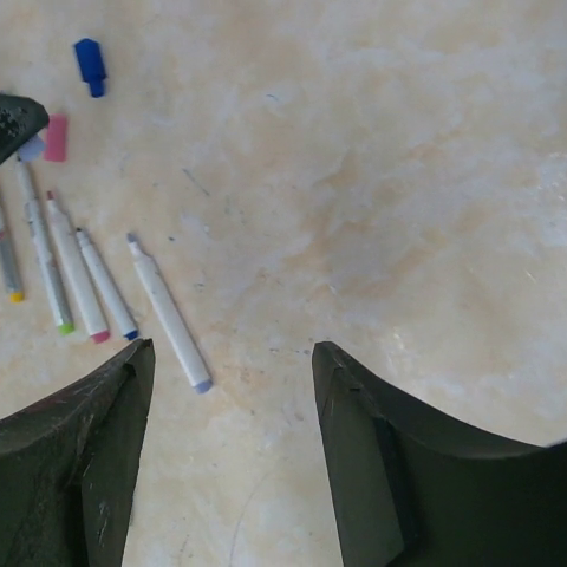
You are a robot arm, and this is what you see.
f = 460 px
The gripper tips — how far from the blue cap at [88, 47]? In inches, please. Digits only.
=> 9.4
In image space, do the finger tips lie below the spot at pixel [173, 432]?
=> no
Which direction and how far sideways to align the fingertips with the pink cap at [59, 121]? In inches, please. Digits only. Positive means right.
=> -4.9
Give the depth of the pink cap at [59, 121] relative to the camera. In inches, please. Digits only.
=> 12.4
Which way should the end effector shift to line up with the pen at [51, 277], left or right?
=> left
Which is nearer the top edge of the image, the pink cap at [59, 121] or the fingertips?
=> the pink cap at [59, 121]
